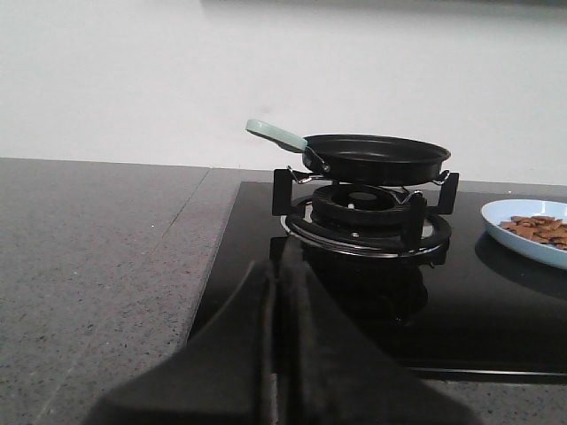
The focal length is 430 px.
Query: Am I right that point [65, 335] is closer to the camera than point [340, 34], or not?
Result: yes
